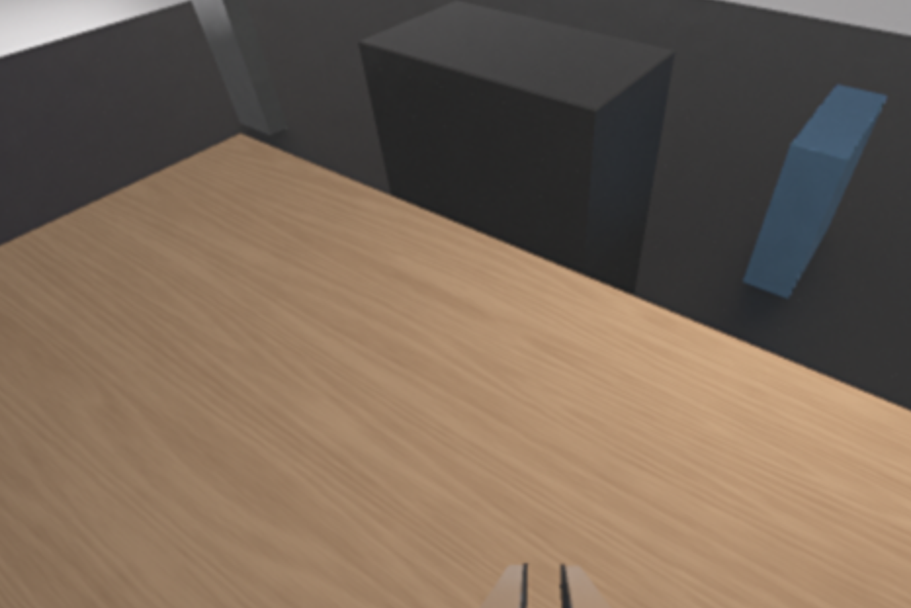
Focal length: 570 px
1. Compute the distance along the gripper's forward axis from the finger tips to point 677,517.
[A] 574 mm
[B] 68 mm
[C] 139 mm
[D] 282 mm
[D]
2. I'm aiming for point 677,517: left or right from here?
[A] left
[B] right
[B]
